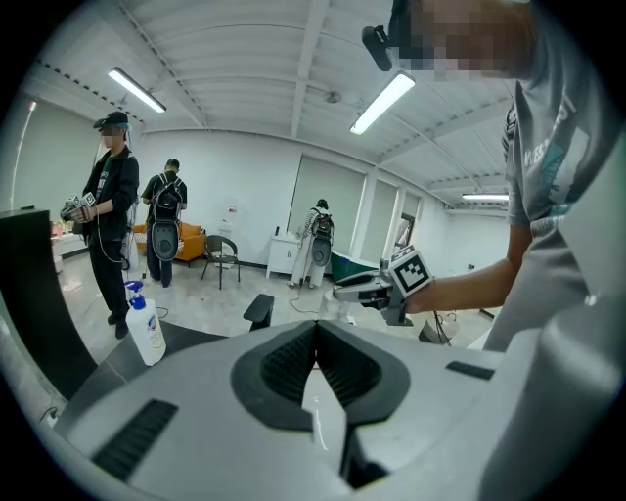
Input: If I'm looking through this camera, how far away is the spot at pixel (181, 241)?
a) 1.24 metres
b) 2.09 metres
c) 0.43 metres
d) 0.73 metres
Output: b)
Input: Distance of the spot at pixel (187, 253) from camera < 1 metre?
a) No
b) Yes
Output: a)
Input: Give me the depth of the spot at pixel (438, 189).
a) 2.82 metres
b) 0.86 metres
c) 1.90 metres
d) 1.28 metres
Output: a)
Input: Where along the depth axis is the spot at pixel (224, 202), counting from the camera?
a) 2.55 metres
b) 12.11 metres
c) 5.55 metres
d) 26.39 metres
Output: a)
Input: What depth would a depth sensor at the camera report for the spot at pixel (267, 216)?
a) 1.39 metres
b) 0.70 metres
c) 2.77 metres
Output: c)
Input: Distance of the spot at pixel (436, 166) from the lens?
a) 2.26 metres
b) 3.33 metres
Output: a)
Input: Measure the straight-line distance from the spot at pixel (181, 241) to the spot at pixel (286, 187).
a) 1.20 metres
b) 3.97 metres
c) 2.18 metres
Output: c)
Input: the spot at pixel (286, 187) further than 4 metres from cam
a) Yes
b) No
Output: b)
